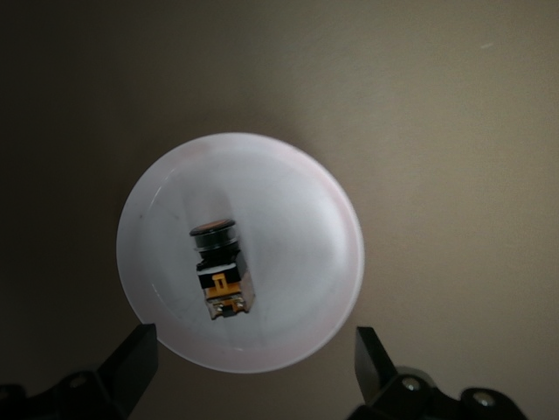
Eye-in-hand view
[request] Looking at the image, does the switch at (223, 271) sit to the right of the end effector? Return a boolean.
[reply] False
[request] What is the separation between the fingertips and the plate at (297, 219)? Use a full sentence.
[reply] Measured from the fingertips, the plate at (297, 219) is 111 millimeters away.
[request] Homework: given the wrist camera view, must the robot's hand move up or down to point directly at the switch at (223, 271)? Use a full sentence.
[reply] Going by the hand-eye camera, the hand must shift toward the switch at (223, 271) up.
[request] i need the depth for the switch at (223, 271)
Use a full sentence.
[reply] The switch at (223, 271) sits 231 millimeters from the camera.
